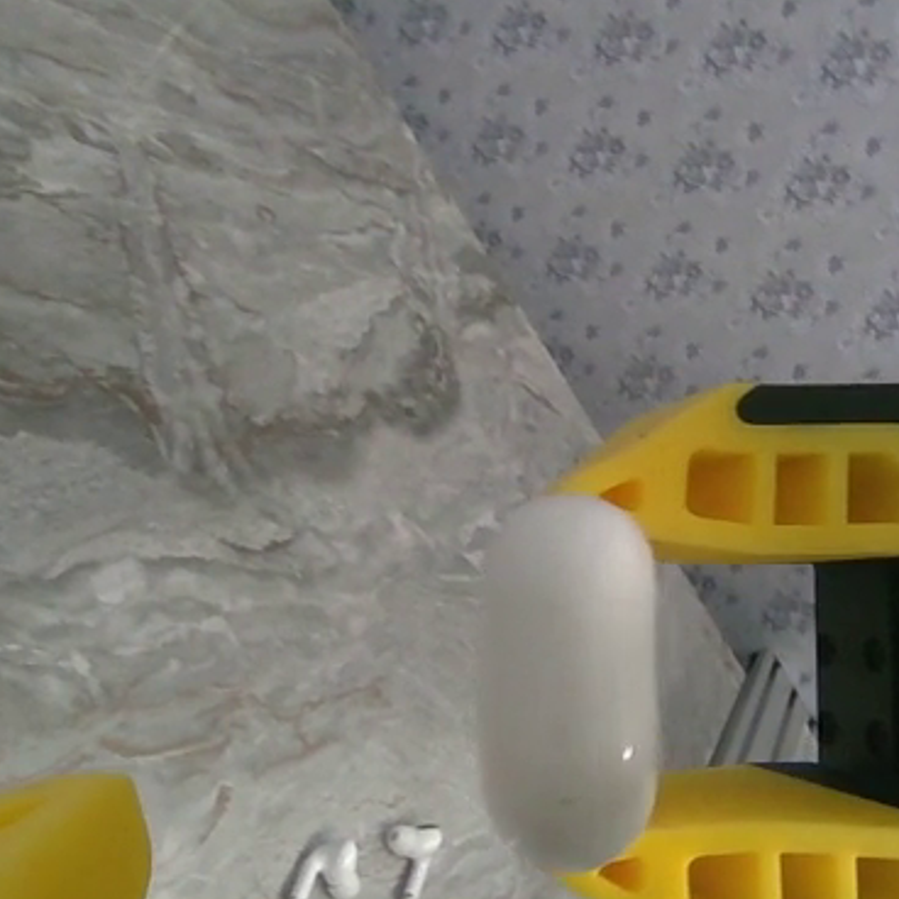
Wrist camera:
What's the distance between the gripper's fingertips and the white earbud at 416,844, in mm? 338 mm
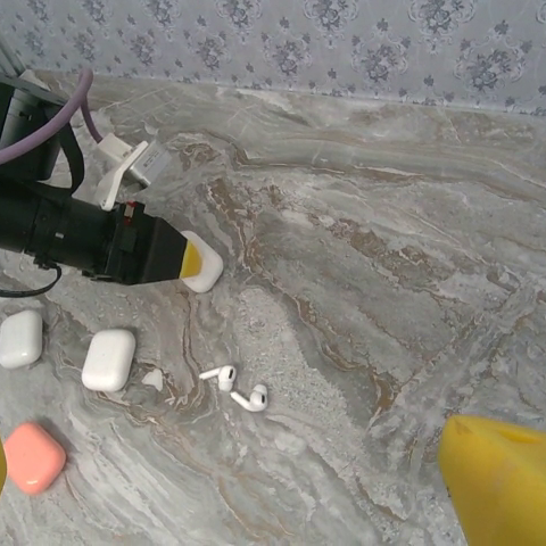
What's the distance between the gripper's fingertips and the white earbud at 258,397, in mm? 280 mm
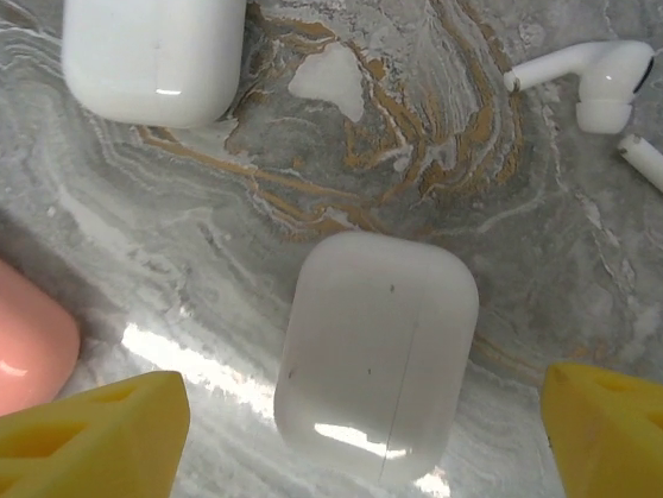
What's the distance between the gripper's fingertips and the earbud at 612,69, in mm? 90 mm
